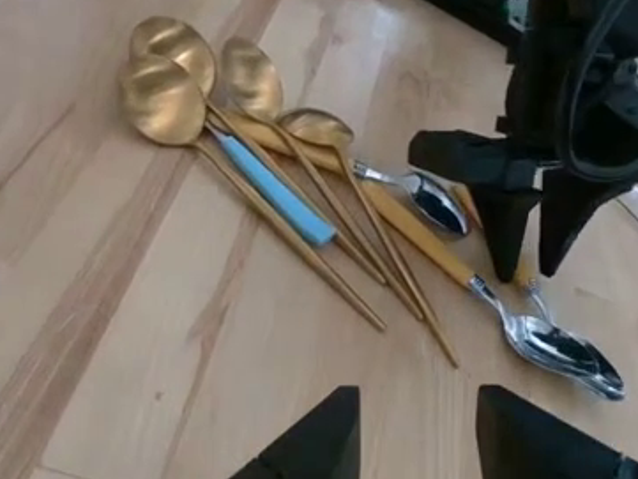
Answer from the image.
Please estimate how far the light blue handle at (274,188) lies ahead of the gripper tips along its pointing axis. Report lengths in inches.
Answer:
Approx. 9 inches.
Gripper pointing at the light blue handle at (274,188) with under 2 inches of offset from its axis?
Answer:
No.
